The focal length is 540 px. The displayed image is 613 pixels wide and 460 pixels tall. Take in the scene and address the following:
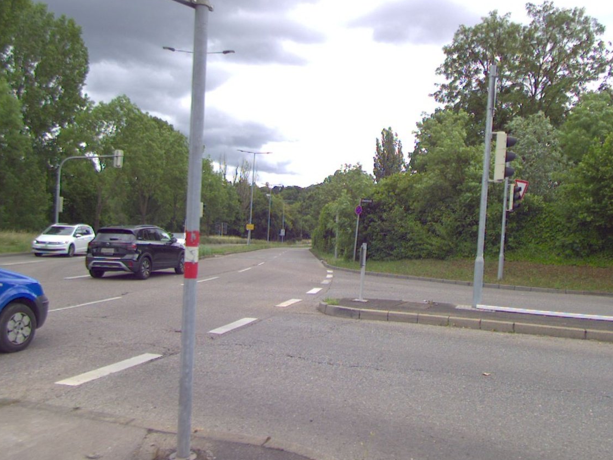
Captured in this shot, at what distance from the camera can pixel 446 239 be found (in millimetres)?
21726

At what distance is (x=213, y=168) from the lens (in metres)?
79.8

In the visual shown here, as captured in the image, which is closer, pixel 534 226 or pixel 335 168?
pixel 534 226

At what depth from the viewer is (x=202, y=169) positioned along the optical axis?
68897 millimetres

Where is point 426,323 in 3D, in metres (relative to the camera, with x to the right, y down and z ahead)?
(1.94, 1.46, 8.74)

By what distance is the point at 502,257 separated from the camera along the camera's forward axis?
67.1ft

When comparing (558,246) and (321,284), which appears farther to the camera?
(558,246)

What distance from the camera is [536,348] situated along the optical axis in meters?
7.19

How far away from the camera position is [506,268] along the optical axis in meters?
19.4

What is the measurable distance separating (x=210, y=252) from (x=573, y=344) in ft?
88.4

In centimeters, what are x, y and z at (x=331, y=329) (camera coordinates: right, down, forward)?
(38, 143, 809)

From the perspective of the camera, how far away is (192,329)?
785 cm

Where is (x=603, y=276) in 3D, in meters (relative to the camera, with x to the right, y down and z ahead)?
(9.68, 1.46, 17.59)

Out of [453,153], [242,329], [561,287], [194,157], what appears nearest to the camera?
[194,157]

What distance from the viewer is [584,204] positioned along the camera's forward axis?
19189mm

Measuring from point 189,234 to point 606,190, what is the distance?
18.3m

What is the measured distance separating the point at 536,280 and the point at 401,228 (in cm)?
665

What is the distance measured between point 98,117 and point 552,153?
1306 inches

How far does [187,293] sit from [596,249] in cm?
1948

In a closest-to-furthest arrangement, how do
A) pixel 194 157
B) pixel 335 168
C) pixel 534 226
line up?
1. pixel 194 157
2. pixel 534 226
3. pixel 335 168

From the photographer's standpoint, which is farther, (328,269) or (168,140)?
(168,140)

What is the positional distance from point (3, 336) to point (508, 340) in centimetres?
686

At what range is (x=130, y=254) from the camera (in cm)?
1531
